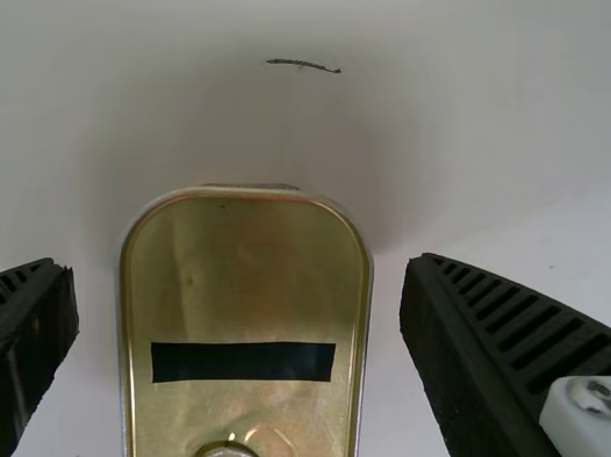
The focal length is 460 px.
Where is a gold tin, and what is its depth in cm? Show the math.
Location: (248, 271)
Opposite edges: (120, 350), (366, 350)
Apparent size = 366 − 120 = 246 px
Real size ≈ 5.8 cm
Distance = focal length × real size / apparent size = 460 × 5.8 / 246 = 10.8 cm
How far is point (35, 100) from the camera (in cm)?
13.4
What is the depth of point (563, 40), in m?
0.14
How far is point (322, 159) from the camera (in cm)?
14.4
